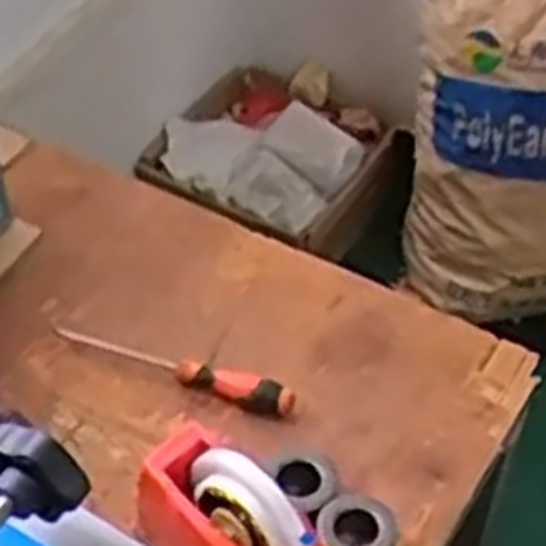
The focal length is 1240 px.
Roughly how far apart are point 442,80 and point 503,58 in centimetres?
9.7

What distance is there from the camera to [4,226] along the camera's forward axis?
119.0 cm

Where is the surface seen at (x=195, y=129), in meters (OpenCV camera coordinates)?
(-0.120, -0.220, 1.954)

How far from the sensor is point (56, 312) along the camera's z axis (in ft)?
3.659

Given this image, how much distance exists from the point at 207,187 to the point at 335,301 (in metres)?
0.807

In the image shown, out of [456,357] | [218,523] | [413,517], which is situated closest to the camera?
[218,523]

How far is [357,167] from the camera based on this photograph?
188.4 centimetres

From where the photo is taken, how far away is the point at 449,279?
1.905m

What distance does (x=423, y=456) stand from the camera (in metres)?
1.026

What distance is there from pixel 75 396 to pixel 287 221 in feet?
2.686

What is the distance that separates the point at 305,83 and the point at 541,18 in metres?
0.558

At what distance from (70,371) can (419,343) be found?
0.307 meters

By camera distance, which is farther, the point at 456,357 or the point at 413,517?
the point at 456,357

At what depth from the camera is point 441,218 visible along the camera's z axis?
185.4 centimetres

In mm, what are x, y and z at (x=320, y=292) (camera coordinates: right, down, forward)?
(44, 18, 1136)

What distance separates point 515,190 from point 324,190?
303 millimetres

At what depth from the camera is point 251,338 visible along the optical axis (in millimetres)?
1112

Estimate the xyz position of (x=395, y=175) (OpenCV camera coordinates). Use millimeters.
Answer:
(183, -145, 1887)

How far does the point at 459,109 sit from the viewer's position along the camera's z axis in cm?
171.9

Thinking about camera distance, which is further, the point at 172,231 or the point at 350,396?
the point at 172,231

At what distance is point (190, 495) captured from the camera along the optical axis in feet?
2.938

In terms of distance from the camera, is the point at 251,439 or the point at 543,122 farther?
the point at 543,122

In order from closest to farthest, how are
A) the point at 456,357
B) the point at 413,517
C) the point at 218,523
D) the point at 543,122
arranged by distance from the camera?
the point at 218,523, the point at 413,517, the point at 456,357, the point at 543,122
